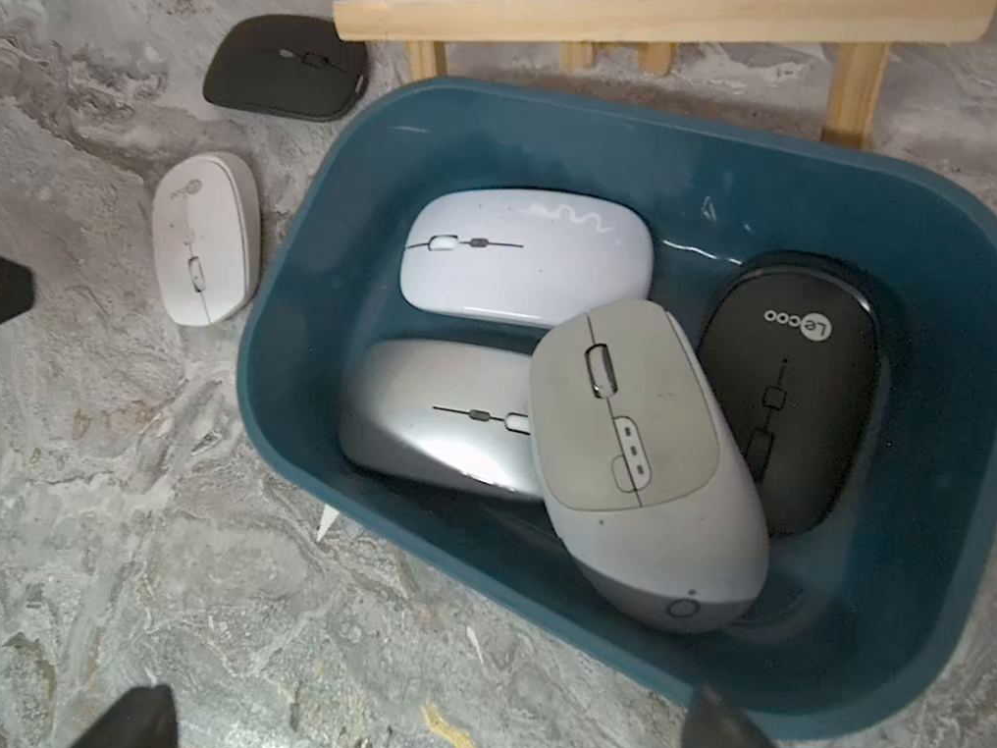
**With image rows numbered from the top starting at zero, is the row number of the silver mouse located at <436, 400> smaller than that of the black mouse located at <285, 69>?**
No.

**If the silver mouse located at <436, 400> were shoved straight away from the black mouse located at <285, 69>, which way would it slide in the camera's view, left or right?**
Right.

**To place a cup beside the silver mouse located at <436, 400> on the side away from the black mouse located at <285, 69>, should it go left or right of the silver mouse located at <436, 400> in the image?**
Right.

